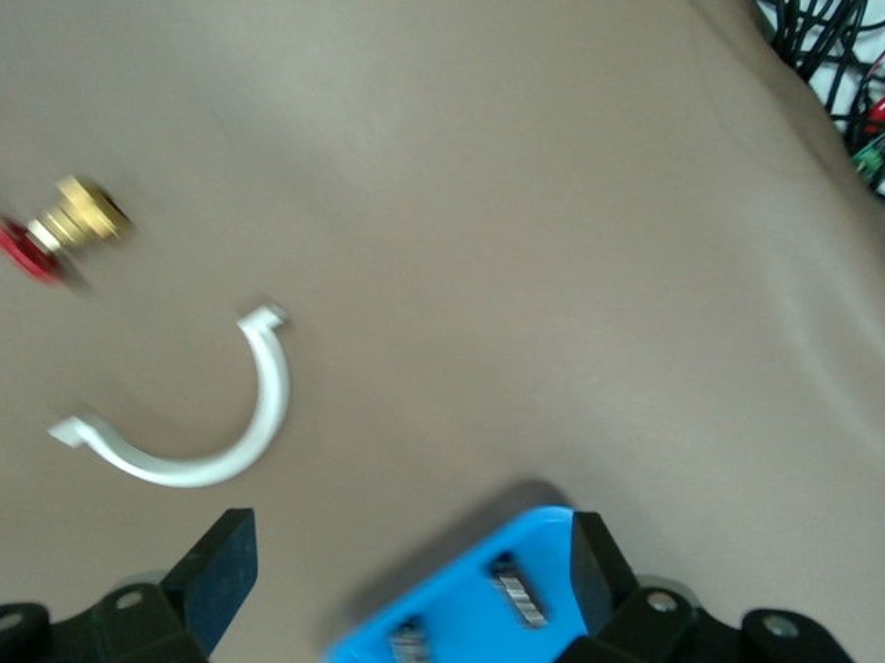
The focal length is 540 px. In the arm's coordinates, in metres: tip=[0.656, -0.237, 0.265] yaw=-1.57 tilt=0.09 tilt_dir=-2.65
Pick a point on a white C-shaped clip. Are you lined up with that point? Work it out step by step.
White C-shaped clip: at (206, 471)
Spot straight below the gripper: (419, 358)
Gap right in the picture ~ -0.170 m
Gap up in the picture ~ -0.082 m
Picture right, in the arm's axes = (cos(yaw), sin(yaw)) = (cos(-1.57), sin(-1.57)) = (0.001, -1.000)
Picture up, in the arm's axes = (-sin(yaw), cos(yaw)) = (1.000, 0.001)
Move = gap right * picture right + gap up * picture up = -0.170 * (0.001, -1.000) + (-0.082) * (1.000, 0.001) = (-0.082, 0.170) m
Goal = tip + move = (0.656, -0.237) + (-0.082, 0.170) = (0.574, -0.067) m
Distance to move = sqrt((-0.082)**2 + 0.170**2) = 0.189 m
Lined up (within 0.02 m)? 0.189 >= 0.02, so no
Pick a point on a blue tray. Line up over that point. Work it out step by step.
Blue tray: at (457, 608)
Spot straight below the gripper: (419, 358)
Gap right in the picture ~ 0.026 m
Gap up in the picture ~ -0.227 m
Picture right, in the arm's axes = (cos(yaw), sin(yaw)) = (cos(-1.57), sin(-1.57)) = (0.001, -1.000)
Picture up, in the arm's axes = (-sin(yaw), cos(yaw)) = (1.000, 0.001)
Move = gap right * picture right + gap up * picture up = 0.026 * (0.001, -1.000) + (-0.227) * (1.000, 0.001) = (-0.227, -0.026) m
Goal = tip + move = (0.656, -0.237) + (-0.227, -0.026) = (0.429, -0.263) m
Distance to move = sqrt((-0.227)**2 + (-0.026)**2) = 0.228 m
Lined up before moving (within 0.02 m)? 0.228 >= 0.02, so no
